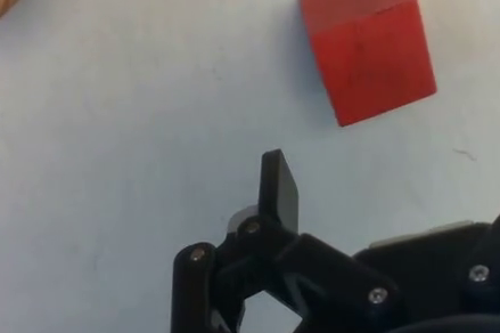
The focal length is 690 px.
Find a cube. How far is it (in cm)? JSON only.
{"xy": [362, 22], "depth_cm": 29.5}
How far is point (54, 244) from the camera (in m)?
0.41
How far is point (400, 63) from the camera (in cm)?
30.8
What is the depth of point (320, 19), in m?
0.30
